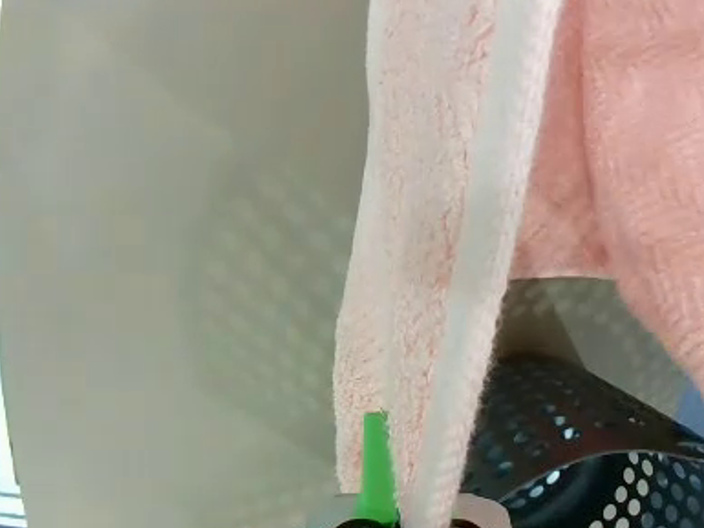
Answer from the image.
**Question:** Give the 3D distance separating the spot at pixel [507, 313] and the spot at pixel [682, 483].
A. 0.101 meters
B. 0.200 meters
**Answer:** B

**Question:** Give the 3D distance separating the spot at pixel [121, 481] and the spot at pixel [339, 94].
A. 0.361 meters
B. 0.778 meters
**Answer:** A

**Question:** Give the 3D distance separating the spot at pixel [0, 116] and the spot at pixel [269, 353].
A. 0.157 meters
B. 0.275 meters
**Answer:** B

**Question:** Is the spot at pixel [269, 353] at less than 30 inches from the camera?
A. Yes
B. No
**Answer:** A

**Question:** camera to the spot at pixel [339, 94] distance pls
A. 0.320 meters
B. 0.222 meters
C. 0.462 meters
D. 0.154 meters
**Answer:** C

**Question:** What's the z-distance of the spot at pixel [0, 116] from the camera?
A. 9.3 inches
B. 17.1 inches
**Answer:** B

